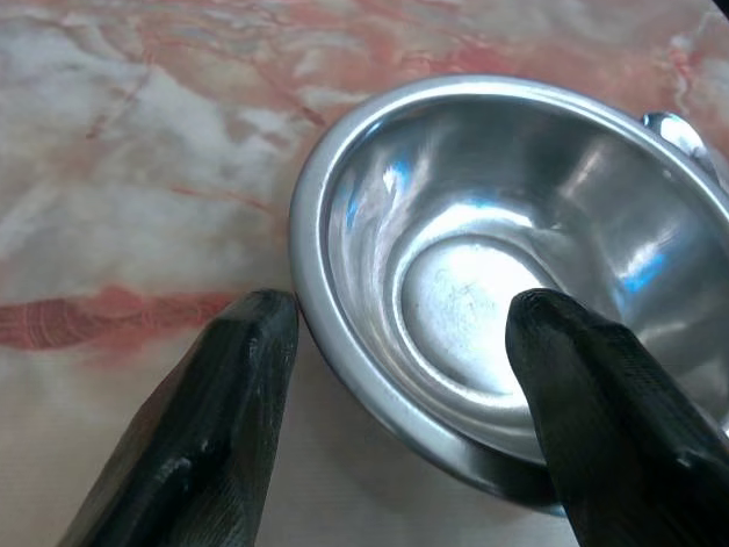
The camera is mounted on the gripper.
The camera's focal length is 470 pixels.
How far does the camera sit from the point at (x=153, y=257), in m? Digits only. 0.149
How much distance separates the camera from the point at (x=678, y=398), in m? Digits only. 0.061
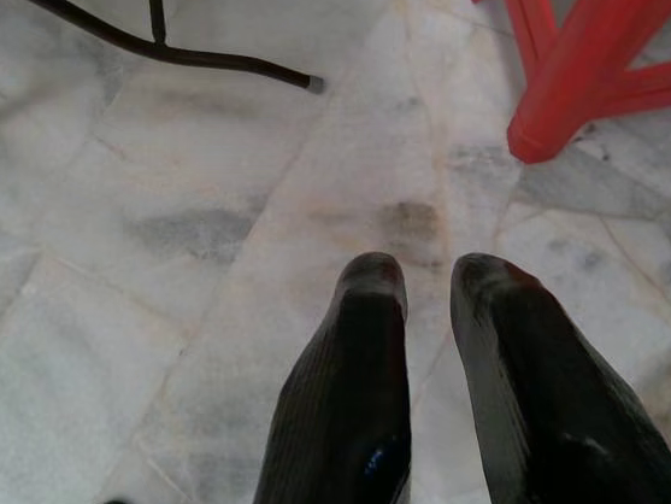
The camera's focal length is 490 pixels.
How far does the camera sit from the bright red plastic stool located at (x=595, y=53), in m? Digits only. 0.495
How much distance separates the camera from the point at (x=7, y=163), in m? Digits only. 0.817
